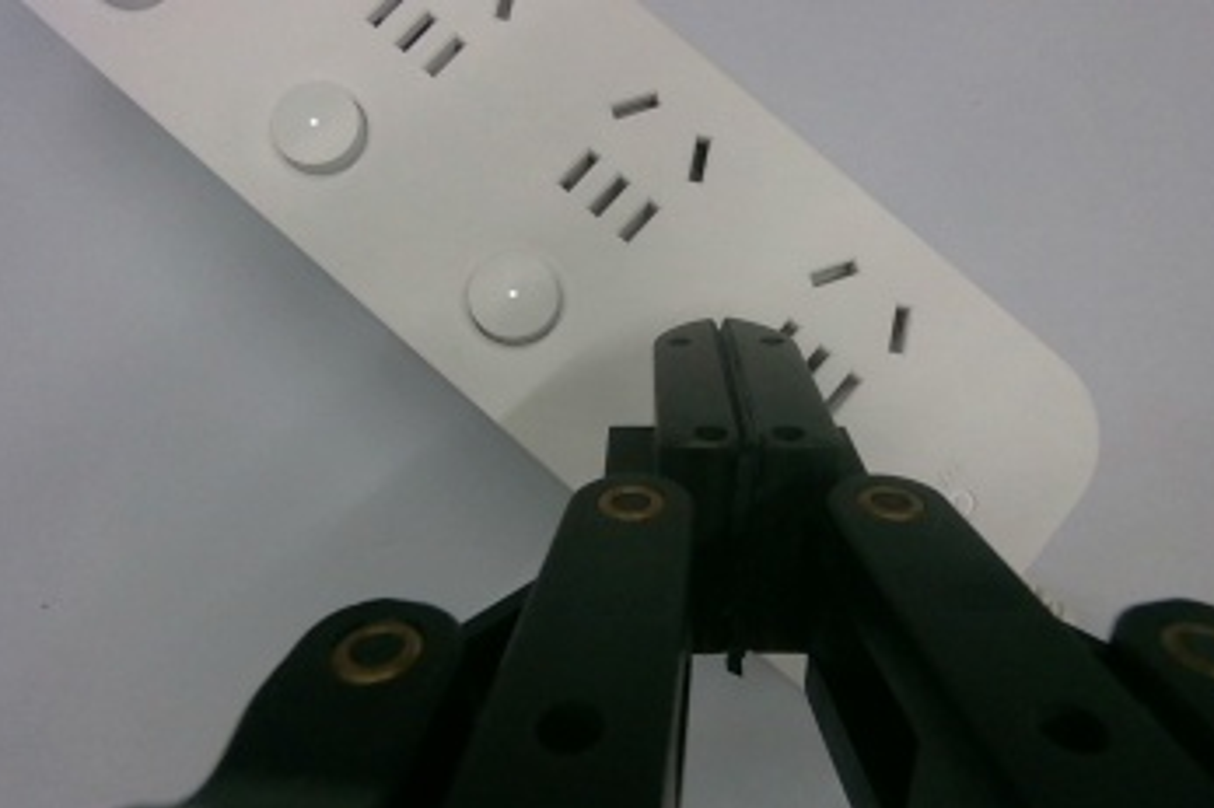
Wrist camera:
To shift a digital zoom from framing the round button at (316,113) to framing the power strip, which horizontal direction must the view pan in the image, right or left?
Answer: right
To pass between the power strip and the round button at (316,113) without going around either, which side of the power strip should the fingers skim past, left or right?
Answer: left
